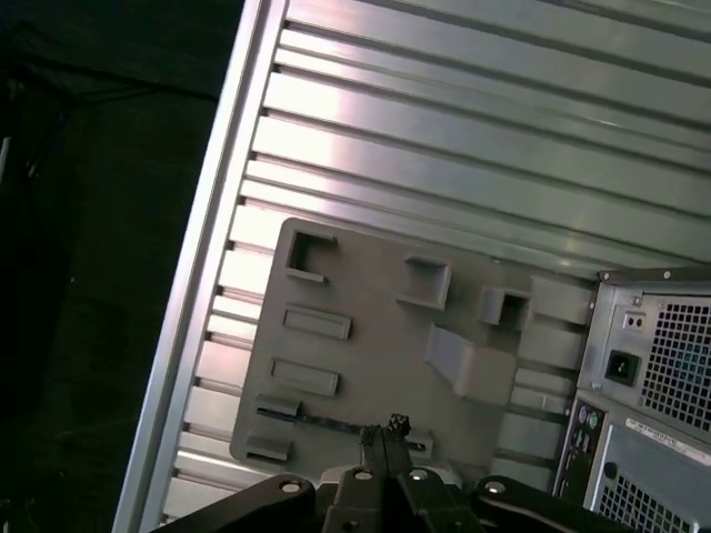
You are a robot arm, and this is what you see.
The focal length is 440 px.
[request] How far back from the lens is the holder tray at 367,279? Roughly is fine.
[reply] 37cm
[request] What's the z-distance of pixel 296,429 from the camera? Roughly is fine.
[reply] 36cm
[request] Which is closer to the camera if you compare pixel 53,389 and pixel 254,380?
[reply] Pixel 254,380
[request] Report the depth value at pixel 272,482. Roughly is fine.
[reply] 11cm
[request] what is distance between pixel 272,482 and the holder tray at 367,279
Roughly is fine.
[reply] 26cm
[request] Estimate the distance from the camera to pixel 476,113. Roughly is fine.
[reply] 38cm
